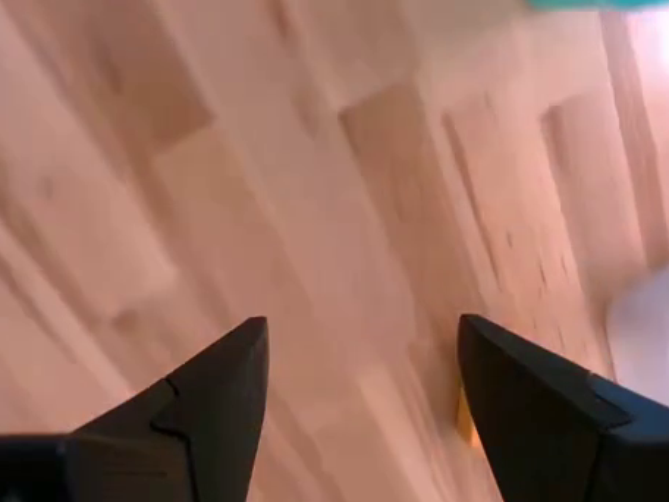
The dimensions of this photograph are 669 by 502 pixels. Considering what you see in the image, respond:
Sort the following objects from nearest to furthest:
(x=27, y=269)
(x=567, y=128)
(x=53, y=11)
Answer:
(x=53, y=11)
(x=27, y=269)
(x=567, y=128)

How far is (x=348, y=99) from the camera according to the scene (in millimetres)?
204

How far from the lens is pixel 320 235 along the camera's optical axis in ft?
0.713

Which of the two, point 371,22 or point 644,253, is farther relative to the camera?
point 644,253

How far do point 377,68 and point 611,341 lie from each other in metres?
0.222

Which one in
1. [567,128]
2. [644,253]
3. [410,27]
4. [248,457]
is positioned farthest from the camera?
[644,253]

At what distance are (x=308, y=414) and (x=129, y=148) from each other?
0.153 metres

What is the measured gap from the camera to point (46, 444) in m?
0.035

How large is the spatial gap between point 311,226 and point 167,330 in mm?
79

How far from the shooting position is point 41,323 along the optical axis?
0.624 feet

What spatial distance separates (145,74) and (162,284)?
8.4cm

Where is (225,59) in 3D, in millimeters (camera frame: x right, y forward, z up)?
(-43, 184, 75)

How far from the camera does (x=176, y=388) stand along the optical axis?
70 millimetres

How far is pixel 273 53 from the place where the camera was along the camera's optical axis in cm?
18.9

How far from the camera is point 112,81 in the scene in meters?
0.174

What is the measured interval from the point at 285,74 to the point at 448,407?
19.7 cm

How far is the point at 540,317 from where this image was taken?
27.3 cm

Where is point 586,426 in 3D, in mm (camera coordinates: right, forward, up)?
(33, 63, -23)

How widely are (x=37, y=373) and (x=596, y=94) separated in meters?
0.291

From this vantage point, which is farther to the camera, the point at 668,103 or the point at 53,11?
the point at 668,103

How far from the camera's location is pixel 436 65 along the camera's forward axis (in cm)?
21.1

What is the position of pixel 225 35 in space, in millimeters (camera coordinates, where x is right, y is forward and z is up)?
(-42, 182, 83)

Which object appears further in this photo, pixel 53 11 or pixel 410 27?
pixel 410 27
